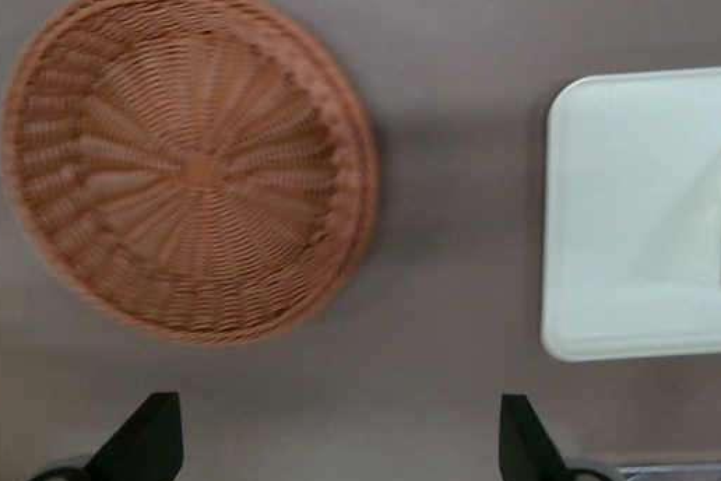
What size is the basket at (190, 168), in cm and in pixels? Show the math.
True size ≈ 28.7 cm
Edge pixels: (17, 65), (362, 253)
Size in the image = √((362 − 17)² + (253 − 65)²) = 393 px
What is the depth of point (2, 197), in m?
0.48
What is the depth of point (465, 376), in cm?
54.2
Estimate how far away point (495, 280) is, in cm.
50.5
